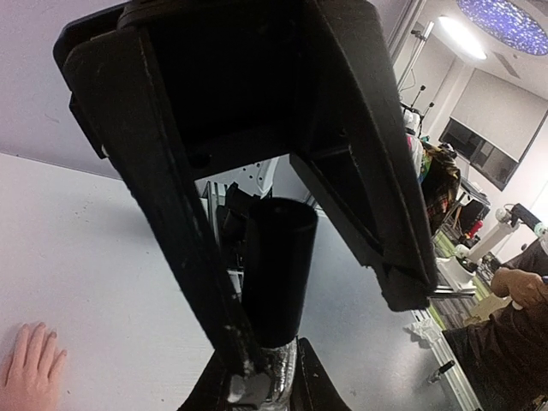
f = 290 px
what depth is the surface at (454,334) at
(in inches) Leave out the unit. 29.2
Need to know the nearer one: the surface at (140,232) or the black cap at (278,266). black cap at (278,266)
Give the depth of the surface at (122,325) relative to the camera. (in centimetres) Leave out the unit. 38.4
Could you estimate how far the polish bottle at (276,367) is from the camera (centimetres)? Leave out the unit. 6.8
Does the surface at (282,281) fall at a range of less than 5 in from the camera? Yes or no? Yes
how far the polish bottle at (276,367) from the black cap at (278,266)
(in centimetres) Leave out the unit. 3.2
